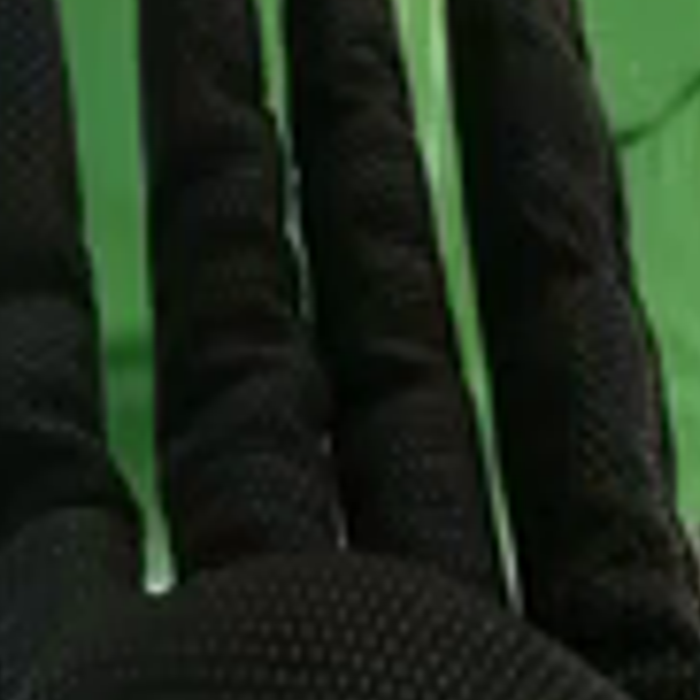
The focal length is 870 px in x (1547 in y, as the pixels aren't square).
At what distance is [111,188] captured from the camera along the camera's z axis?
4.610 feet

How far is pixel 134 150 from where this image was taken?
1.398 metres

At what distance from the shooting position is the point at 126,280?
56.26 inches

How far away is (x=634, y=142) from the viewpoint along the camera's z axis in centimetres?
148.2
